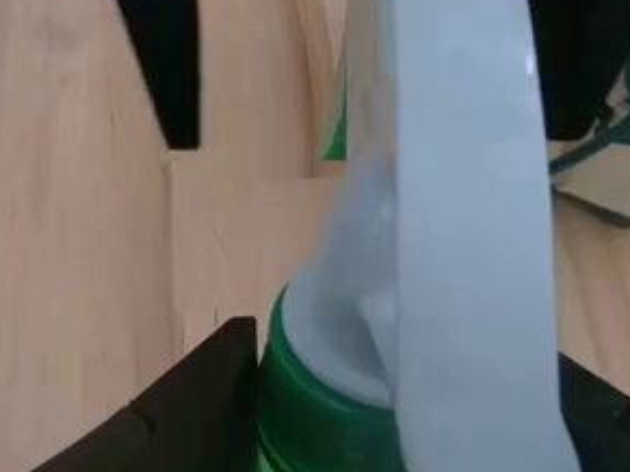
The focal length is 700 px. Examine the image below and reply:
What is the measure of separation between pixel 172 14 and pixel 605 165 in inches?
10.51

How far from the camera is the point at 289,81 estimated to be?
0.390 metres

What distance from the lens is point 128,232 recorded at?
360 mm

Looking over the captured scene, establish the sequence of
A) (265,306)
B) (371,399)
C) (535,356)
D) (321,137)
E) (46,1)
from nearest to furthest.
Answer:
(535,356) → (371,399) → (265,306) → (321,137) → (46,1)

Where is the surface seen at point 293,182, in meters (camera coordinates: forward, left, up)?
(0.368, 0.012, 0.028)

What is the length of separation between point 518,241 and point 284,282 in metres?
0.291

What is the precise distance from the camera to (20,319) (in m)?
0.345

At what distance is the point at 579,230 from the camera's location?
357 mm

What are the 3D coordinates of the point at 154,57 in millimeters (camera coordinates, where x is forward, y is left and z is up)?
(76, 18, 20)

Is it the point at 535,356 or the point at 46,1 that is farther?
the point at 46,1

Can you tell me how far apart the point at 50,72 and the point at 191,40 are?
14.03 inches

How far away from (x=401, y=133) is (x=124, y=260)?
309 millimetres

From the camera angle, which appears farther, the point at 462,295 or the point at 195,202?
the point at 195,202

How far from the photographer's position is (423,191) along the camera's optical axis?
0.207ft

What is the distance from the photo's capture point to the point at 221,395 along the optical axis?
0.075m

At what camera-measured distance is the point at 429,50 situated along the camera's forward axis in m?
0.068

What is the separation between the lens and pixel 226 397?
75 millimetres

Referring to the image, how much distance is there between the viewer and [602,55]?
8.6 cm

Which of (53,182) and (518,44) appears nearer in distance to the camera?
(518,44)

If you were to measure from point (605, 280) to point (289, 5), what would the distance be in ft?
0.757

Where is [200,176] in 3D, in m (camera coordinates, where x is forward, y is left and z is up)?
(0.371, 0.061, 0.032)

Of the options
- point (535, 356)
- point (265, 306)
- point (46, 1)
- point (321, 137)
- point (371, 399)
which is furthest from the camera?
point (46, 1)
